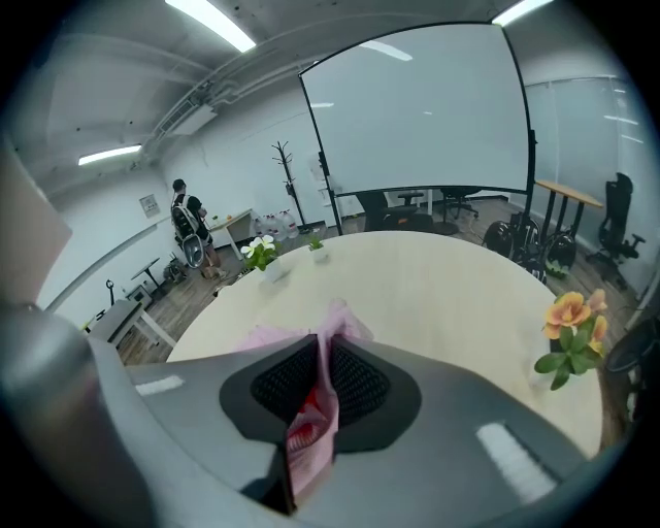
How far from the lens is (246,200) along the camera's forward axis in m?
3.009

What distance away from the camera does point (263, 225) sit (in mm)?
3164

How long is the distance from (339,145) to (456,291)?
97.6 centimetres

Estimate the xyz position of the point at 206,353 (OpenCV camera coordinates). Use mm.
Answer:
(-296, 232, 294)

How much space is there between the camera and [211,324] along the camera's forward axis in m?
0.382

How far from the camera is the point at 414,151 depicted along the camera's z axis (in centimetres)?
65.9

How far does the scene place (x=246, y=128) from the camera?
7.494 feet

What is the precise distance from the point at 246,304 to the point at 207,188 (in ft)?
13.138

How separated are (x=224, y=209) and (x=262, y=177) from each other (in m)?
1.283

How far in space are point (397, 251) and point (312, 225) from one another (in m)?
2.759

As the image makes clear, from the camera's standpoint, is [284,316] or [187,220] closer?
[284,316]

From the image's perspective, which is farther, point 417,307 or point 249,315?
point 249,315

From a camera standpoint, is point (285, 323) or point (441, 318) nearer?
point (441, 318)

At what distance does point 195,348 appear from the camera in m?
0.311

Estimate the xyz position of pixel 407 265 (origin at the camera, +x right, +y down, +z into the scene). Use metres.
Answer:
(0.220, 0.017, 0.397)

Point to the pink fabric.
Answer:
[315,414]

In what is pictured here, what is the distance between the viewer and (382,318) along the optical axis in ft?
0.940

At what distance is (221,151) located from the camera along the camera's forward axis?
2525 mm
